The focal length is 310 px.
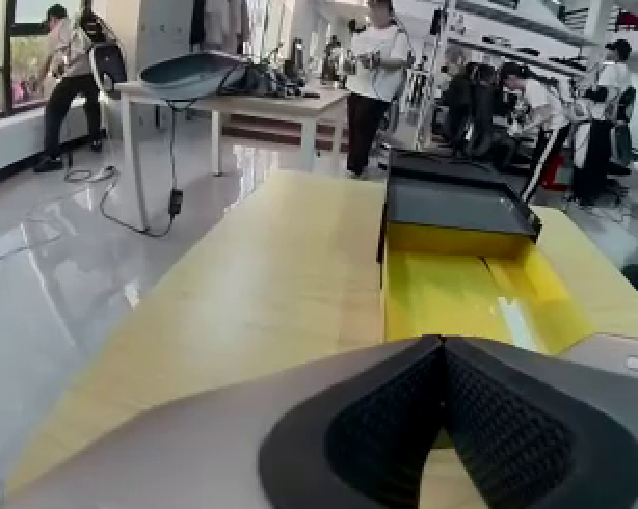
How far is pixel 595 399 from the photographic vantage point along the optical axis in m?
0.056

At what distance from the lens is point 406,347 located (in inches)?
4.21

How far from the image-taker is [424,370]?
4.01 inches

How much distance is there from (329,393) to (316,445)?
0.021 meters

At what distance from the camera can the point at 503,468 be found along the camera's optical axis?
0.077m

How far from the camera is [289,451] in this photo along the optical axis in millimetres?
65

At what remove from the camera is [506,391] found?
7.6 cm

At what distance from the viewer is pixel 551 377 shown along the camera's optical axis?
7.3 cm

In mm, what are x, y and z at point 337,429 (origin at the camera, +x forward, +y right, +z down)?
(77, 2, 42)

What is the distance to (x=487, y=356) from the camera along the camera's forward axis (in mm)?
93

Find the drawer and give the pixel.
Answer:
(470, 287)

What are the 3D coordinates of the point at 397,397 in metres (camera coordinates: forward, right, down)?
(0.094, 0.021, 0.045)
